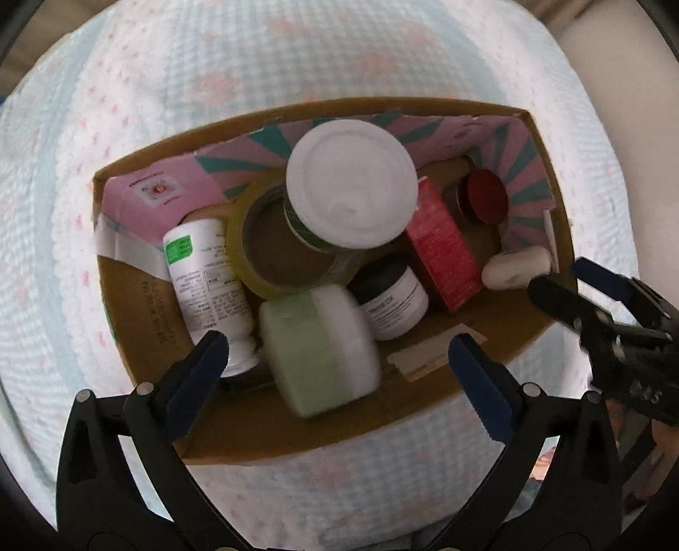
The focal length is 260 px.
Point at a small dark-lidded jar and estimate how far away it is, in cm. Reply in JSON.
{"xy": [394, 301], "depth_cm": 17.3}
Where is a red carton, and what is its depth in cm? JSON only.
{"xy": [441, 250], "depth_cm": 19.4}
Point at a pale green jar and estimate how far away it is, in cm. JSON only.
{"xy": [318, 352], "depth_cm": 13.1}
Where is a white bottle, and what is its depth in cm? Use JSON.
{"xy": [203, 271], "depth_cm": 15.3}
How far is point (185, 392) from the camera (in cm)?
7.0
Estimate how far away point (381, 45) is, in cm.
23.6
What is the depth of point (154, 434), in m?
0.05
